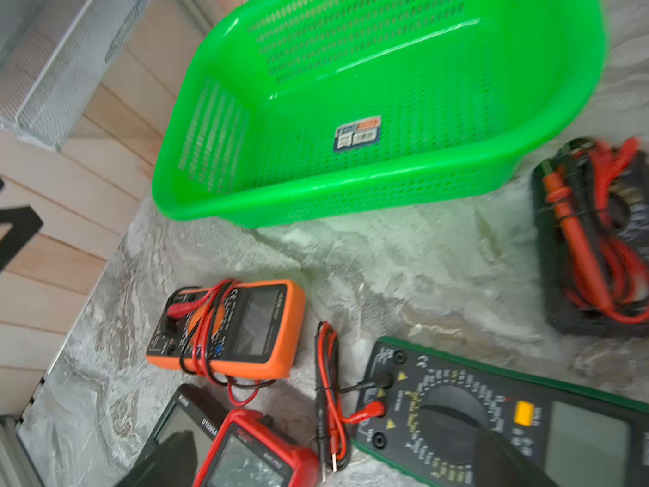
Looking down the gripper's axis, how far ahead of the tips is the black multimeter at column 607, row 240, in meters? 0.117
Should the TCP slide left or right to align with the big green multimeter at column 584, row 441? right
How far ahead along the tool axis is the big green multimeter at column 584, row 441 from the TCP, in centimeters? 5.6
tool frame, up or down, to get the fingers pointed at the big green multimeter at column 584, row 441 down
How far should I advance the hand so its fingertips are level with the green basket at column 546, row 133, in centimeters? 12.4
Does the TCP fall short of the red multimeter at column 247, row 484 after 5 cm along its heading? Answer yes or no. yes
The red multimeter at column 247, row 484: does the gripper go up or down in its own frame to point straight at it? down
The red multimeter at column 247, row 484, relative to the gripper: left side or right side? left
